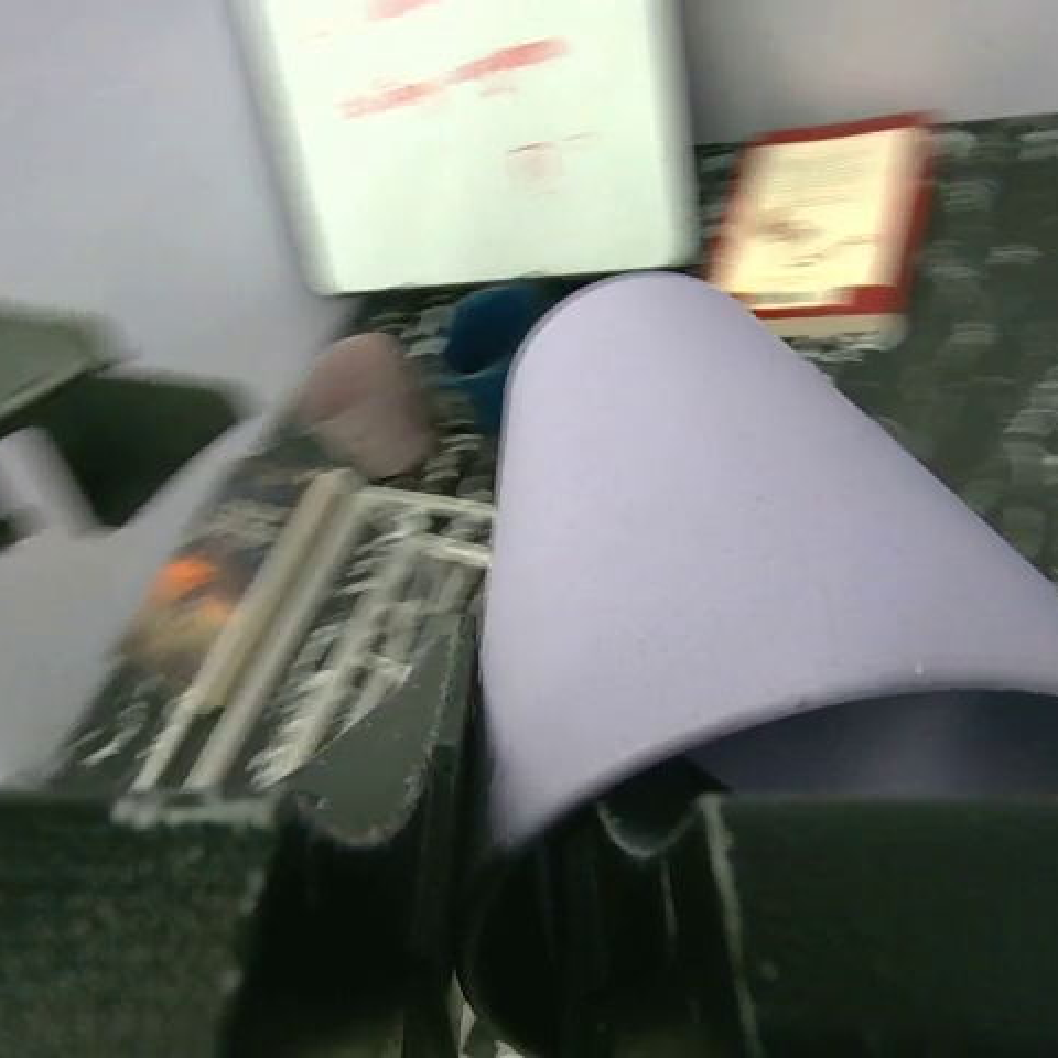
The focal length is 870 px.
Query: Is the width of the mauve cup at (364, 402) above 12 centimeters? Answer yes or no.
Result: No.
